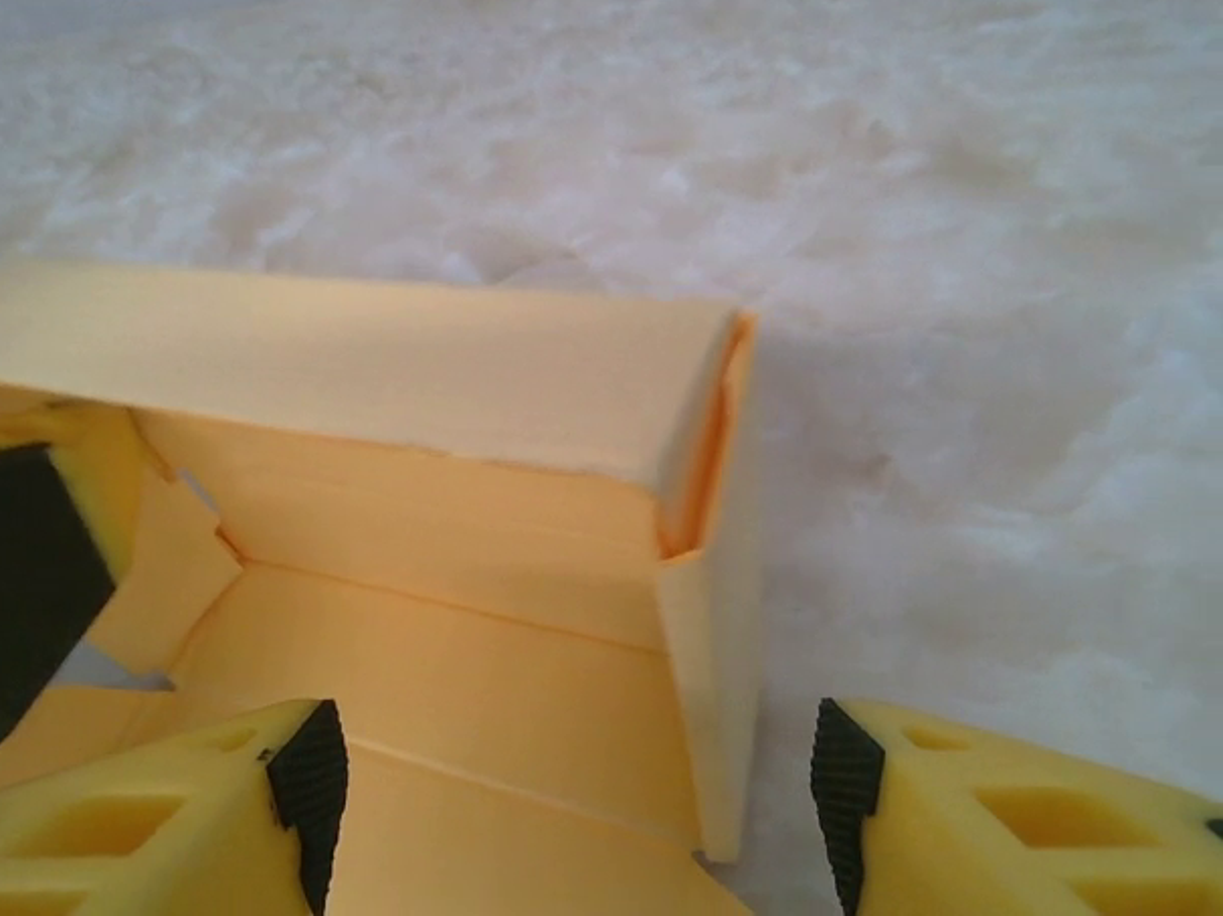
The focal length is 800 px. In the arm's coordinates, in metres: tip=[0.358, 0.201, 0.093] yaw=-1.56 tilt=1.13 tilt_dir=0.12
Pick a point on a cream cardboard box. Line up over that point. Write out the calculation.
Cream cardboard box: at (407, 546)
Spot straight below the gripper: (670, 872)
Offset right in the picture: about -0.054 m
Offset up in the picture: about 0.067 m
Picture right, in the arm's axes = (cos(yaw), sin(yaw)) = (cos(-1.56), sin(-1.56)) = (0.011, -1.000)
Picture up, in the arm's axes = (-sin(yaw), cos(yaw)) = (1.000, 0.011)
Move = offset right * picture right + offset up * picture up = -0.054 * (0.011, -1.000) + 0.067 * (1.000, 0.011) = (0.066, 0.055) m
New position = tip + move = (0.358, 0.201) + (0.066, 0.055) = (0.424, 0.256) m
Distance to move = sqrt(0.066^2 + 0.055^2) = 0.086 m
Lined up before moving (within 0.02 m)? 0.086 >= 0.02, so no
